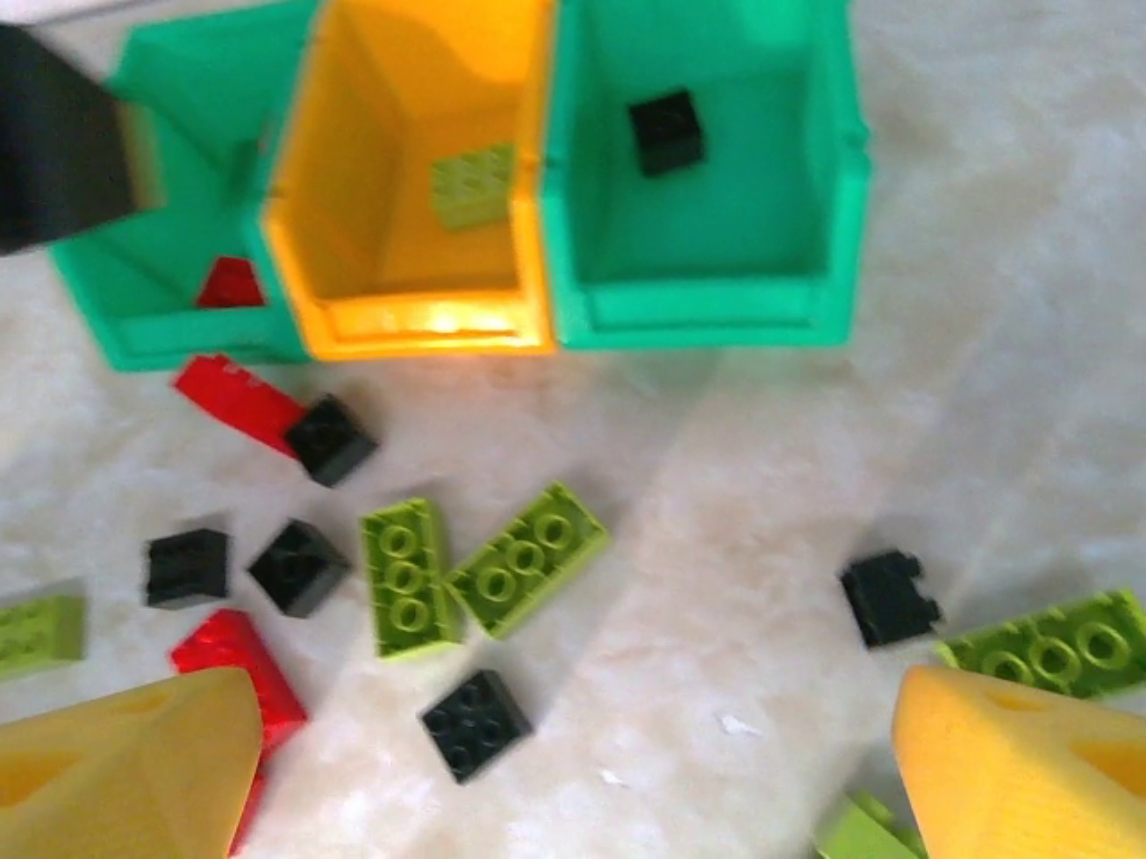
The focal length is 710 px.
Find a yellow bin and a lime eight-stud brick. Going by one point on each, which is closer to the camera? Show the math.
Yellow bin: pixel (412, 85), depth ≈ 38.6 cm
Lime eight-stud brick: pixel (555, 535), depth ≈ 29.5 cm
Compare the depths: 29.5 < 38.6
Closer: lime eight-stud brick
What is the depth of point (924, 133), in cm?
33.6
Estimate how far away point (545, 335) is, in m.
0.304
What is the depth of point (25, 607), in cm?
33.8
